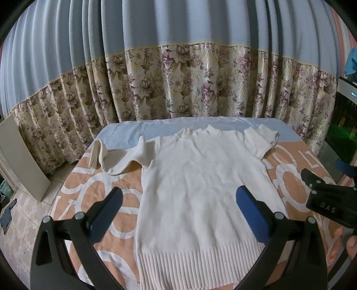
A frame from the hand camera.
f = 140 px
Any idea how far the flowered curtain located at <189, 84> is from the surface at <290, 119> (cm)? Just about 79.3 centimetres.
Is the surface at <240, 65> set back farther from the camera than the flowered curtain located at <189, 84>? nope
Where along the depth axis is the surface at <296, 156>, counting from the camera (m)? Roughly 0.401 metres.
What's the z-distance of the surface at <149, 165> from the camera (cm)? Close to 42.1 centimetres.
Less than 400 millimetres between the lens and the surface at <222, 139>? nope
